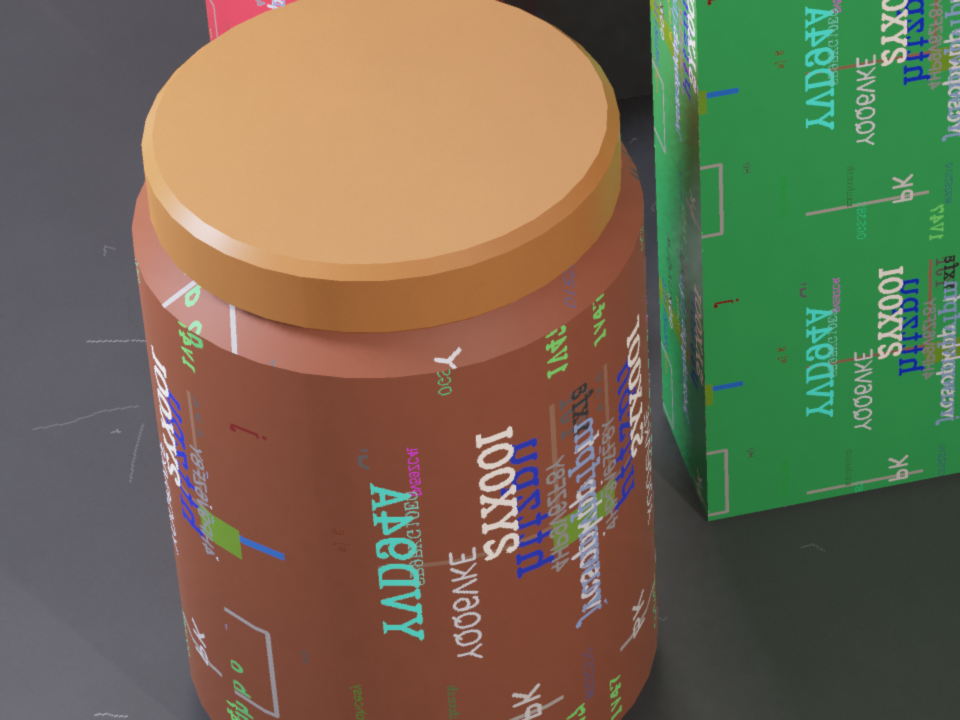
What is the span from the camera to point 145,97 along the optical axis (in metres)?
0.96

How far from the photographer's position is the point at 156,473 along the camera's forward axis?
0.86m

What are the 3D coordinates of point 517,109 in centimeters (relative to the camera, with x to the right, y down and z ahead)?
(0.6, -4.3, 73.2)

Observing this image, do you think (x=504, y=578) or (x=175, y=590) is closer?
(x=504, y=578)

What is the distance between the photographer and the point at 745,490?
836 mm

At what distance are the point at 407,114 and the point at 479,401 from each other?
53 millimetres

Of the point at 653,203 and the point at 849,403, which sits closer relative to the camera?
the point at 849,403

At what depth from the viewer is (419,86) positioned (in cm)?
73.8

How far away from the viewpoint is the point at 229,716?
2.582ft

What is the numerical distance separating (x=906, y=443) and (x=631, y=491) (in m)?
0.09

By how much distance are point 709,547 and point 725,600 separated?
0.01 meters

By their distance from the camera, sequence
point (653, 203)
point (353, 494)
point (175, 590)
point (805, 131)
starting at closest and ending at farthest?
point (353, 494) < point (805, 131) < point (175, 590) < point (653, 203)

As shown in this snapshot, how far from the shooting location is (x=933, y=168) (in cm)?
79.4

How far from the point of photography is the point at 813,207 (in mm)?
794

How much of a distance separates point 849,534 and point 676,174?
0.08 metres

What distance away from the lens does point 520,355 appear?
71.6 cm

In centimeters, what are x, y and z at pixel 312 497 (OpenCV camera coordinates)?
(-2.9, 2.4, 73.1)
